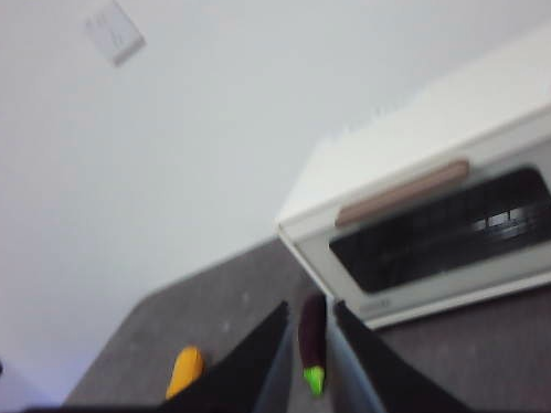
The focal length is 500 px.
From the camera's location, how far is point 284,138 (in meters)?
0.934

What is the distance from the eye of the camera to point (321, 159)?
61.3 centimetres

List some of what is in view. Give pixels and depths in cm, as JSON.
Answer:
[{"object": "eggplant", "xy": [313, 335], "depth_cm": 63.4}, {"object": "oven", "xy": [473, 207], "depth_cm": 45.3}]

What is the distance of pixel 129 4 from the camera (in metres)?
0.884

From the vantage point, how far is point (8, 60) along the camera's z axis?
3.301 ft

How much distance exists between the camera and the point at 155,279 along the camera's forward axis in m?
1.212

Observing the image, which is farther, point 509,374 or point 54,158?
point 54,158

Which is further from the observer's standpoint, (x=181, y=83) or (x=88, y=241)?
(x=88, y=241)

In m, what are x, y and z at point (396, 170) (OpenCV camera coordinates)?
(0.112, -0.033, 0.453)

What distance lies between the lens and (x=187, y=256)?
1149 mm

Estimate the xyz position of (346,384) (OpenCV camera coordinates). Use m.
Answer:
(0.015, 0.037, 0.103)

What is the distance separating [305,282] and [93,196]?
1.833ft

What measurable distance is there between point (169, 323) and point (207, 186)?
0.939ft

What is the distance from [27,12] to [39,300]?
74.3cm

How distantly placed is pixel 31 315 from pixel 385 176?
4.082ft

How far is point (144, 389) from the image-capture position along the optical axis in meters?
0.854

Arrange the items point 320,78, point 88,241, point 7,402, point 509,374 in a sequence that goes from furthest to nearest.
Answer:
point 7,402 → point 88,241 → point 320,78 → point 509,374

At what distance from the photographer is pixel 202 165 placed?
3.318 feet
